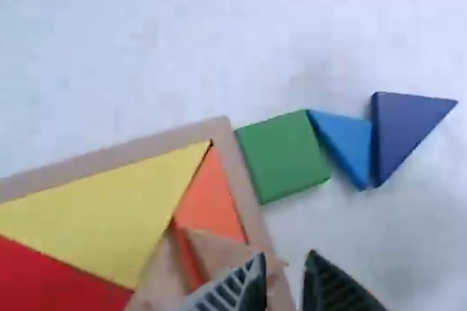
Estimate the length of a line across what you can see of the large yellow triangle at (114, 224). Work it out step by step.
Real span ≈ 4.6 cm
Edge pixels: (99, 173), (134, 287)
Span in pixels = sqrt((134 - 99)^2 + (287 - 173)^2) = 119 px
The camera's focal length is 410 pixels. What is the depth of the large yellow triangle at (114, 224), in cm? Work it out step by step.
Depth = focal length * real span / span in pixels = 410 * 4.6 / 119 = 15.8 cm
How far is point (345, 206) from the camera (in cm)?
18.9
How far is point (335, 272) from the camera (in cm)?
11.5
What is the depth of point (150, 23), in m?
0.185
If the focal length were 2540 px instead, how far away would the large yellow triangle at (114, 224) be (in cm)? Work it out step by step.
Depth = focal length * real span / span in pixels = 2540 * 4.6 / 119 = 98.2 cm
